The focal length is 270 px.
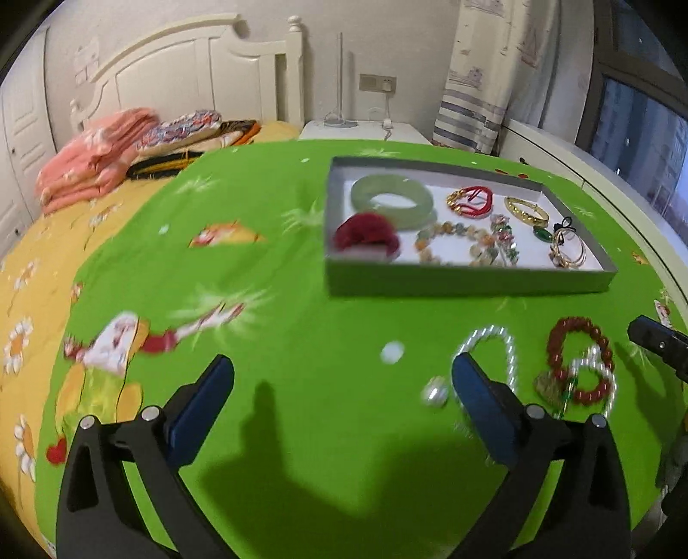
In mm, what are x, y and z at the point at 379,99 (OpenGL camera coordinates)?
(171, 878, -1044)

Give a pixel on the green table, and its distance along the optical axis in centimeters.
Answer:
(301, 327), 15.6 centimeters

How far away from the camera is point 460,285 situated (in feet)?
0.535

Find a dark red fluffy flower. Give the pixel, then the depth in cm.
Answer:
(366,234), 18.3 cm

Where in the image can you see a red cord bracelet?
(471, 201)

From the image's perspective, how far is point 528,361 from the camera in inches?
5.40

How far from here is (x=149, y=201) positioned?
0.264 metres

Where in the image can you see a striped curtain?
[486, 73]

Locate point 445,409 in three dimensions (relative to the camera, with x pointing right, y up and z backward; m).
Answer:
(0.054, -0.067, -0.122)

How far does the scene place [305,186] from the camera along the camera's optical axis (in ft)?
0.912

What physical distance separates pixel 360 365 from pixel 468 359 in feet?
0.202

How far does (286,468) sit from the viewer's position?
3.98 inches

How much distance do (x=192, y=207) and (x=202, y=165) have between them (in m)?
0.143

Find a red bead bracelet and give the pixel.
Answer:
(578, 357)

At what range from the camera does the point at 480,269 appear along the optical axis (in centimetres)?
15.1

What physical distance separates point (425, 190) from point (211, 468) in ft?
0.893

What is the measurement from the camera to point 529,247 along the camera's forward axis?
214 mm

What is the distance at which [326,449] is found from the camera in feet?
0.357

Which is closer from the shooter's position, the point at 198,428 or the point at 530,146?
the point at 198,428

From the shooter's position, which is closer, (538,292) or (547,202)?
(538,292)

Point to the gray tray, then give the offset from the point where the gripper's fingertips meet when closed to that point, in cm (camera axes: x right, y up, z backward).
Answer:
(469,284), offset (8.4, 3.4, -3.2)

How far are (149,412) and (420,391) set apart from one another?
0.125m

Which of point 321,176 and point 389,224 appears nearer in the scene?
point 389,224
